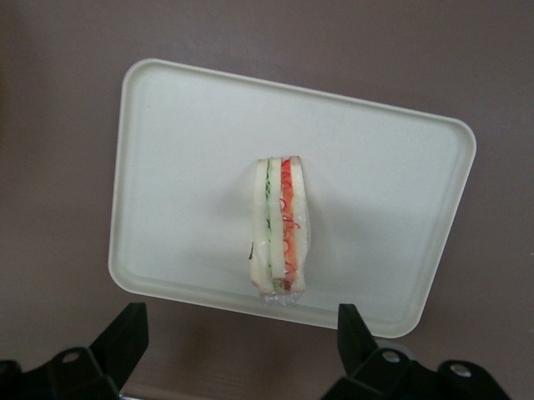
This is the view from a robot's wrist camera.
Which is nearer the gripper, the sandwich or the tray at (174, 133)?
A) the sandwich
B) the tray
Answer: A
